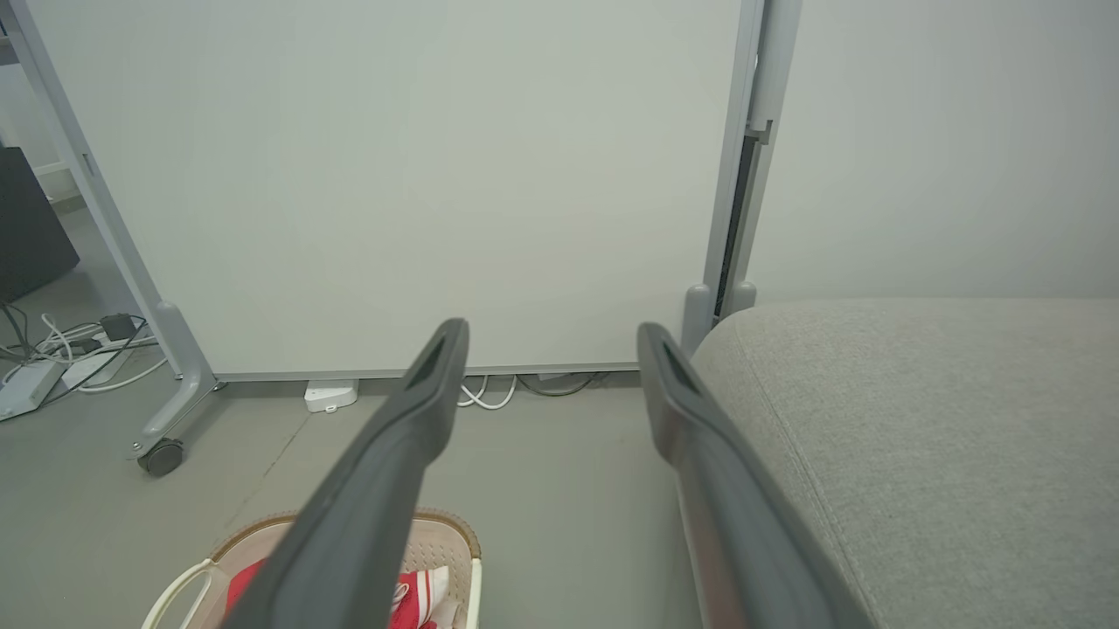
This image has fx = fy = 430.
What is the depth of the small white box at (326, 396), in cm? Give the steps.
True size ~ 9.9 cm
Edges: (304, 397), (357, 395)
Size in the image = sqrt((357 - 304)**2 + (397 - 395)**2) = 53 px
Distance = focal length * true size / size in the image = 430 * 9.9 / 53 = 80.3 cm
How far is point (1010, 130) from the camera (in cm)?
58.3
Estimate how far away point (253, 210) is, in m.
0.657
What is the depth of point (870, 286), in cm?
72.4
